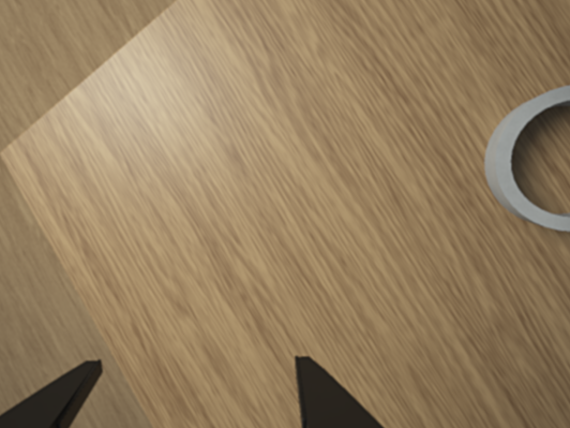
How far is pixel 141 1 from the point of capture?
3.650 feet

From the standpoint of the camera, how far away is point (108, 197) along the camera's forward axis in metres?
0.355

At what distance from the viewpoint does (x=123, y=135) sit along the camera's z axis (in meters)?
0.346

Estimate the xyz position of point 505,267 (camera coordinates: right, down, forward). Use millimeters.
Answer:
(163, 40, 291)

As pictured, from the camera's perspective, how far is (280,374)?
1.100 feet

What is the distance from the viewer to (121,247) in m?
0.357

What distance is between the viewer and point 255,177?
12.74 inches

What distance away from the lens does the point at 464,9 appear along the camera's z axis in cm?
28.0

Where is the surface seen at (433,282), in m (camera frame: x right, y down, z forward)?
(0.115, 0.053, 0.302)

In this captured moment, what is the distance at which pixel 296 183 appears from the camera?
0.317m

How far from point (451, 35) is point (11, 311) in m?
1.581

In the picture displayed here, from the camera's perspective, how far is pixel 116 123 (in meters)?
0.346

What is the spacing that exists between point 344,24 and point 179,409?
36.9 centimetres

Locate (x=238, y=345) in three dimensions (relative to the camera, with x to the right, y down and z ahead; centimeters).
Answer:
(-4.2, 11.8, 34.1)

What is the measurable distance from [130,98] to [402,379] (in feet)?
1.106

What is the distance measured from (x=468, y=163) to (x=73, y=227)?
1.171 ft

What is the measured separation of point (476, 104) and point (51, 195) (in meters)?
0.386
